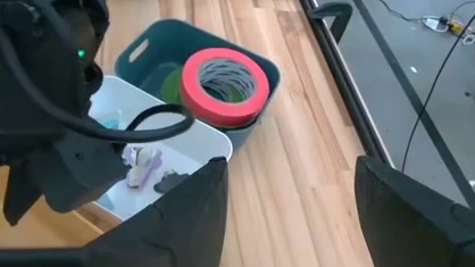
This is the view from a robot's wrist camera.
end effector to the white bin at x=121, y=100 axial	35 centimeters
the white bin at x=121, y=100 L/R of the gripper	left
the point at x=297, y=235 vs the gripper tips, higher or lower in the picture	lower
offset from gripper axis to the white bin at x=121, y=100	left by 19 centimeters and down by 10 centimeters
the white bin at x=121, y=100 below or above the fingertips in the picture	above
